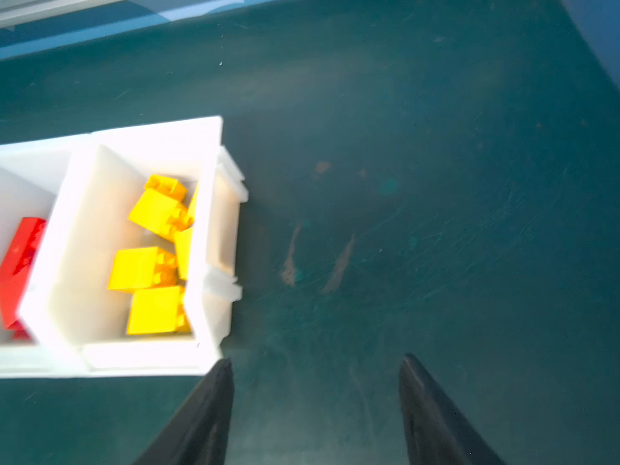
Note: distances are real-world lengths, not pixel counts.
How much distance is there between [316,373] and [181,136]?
0.699ft

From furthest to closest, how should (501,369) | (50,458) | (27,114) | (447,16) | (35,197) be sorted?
(27,114) > (447,16) > (35,197) > (50,458) > (501,369)

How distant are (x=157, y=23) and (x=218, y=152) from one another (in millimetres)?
337

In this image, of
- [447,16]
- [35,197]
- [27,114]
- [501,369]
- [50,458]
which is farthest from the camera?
[27,114]

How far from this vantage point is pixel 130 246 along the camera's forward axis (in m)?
0.273

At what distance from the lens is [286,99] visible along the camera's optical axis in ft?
1.062

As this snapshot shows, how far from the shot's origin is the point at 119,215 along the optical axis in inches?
10.33

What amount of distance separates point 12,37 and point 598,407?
0.778 m

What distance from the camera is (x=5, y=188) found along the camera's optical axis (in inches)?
10.79

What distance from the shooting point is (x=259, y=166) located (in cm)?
29.8

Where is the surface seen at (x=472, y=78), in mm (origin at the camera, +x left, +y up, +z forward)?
(-175, 157, 297)

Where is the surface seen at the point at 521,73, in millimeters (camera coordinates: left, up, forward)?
(-225, 159, 291)

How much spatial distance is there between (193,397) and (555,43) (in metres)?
0.439

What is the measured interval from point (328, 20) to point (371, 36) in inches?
2.56

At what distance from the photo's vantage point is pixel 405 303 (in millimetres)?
234

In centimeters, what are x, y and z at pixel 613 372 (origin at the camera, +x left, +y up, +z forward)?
(-20.9, -9.0, 20.1)

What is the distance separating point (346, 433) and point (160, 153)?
0.264 meters

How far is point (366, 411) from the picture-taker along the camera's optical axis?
0.704 feet

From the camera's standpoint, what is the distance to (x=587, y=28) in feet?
0.954

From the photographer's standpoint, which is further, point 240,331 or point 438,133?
point 438,133

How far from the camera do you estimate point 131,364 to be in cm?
21.4

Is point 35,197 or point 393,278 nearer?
point 393,278
